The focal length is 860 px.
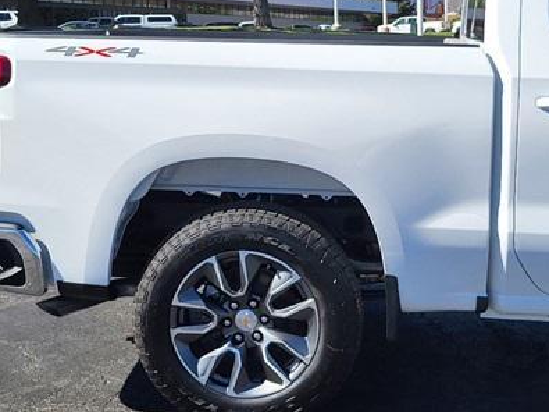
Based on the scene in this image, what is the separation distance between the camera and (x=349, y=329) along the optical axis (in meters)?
3.28

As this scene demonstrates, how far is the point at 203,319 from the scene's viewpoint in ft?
11.3

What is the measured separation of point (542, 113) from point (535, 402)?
53.0 inches

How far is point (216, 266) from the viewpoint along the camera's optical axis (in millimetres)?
3337

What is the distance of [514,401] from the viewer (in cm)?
372

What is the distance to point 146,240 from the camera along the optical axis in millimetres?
3879

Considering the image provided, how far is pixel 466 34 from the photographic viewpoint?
432 cm

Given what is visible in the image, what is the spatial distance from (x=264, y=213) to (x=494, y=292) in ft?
3.03

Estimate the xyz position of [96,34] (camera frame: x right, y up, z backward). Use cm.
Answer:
(-75, 73, -361)

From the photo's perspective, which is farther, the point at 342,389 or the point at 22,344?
the point at 22,344

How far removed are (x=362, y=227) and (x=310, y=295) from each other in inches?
20.9

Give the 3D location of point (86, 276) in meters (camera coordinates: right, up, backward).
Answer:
(-0.74, -0.28, -3.41)

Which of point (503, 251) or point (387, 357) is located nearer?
point (503, 251)

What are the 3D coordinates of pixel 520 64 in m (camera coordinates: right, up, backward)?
(0.90, 0.52, -3.10)

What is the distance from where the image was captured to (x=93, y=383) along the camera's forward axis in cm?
394

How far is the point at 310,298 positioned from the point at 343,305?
135 millimetres

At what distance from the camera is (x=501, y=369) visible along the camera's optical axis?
4083 mm

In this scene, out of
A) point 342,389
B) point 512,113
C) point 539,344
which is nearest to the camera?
point 512,113

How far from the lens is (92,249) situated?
338 centimetres

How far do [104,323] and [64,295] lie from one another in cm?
129

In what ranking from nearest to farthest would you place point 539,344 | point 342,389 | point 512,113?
1. point 512,113
2. point 342,389
3. point 539,344

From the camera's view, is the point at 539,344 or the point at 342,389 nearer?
the point at 342,389

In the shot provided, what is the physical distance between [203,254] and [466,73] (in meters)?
1.20
